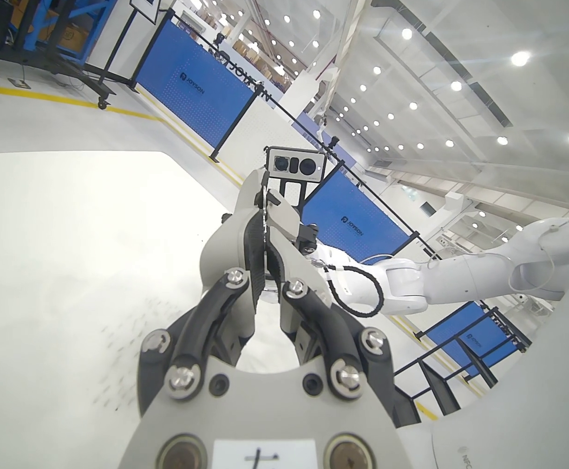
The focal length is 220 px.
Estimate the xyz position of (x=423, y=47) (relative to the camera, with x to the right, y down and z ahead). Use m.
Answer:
(2.483, -3.331, 3.780)

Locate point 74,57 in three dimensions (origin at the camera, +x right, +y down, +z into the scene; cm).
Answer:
(-218.9, -185.2, 198.3)

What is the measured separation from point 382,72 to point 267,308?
620.7 cm

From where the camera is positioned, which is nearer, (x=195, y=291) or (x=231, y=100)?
(x=195, y=291)

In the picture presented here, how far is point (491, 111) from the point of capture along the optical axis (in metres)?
3.894

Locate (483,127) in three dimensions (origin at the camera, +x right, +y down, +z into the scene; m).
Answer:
(3.975, -2.124, 4.313)

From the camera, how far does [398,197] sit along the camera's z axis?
601.7 centimetres

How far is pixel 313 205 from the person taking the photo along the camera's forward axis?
134.75 inches

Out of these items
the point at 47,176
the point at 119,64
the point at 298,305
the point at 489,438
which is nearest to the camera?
the point at 298,305

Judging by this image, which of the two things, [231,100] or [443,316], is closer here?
[231,100]

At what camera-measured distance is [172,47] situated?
266.7 centimetres

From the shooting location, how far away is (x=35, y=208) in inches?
10.26

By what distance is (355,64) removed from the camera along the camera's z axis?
521.7 centimetres

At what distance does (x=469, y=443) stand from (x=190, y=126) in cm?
368.7

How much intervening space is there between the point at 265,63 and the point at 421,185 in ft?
17.734

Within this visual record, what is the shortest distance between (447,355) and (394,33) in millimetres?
6279

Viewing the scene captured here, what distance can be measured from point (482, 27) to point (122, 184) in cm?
472.0

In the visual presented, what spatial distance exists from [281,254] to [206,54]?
11.822 feet

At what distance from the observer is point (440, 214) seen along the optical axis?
18.227ft

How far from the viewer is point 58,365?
0.605 feet

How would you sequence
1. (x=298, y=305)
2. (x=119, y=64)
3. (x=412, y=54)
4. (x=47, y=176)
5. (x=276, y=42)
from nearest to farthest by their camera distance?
(x=298, y=305), (x=47, y=176), (x=119, y=64), (x=412, y=54), (x=276, y=42)

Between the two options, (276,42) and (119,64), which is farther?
(276,42)

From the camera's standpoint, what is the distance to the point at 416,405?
7.425ft
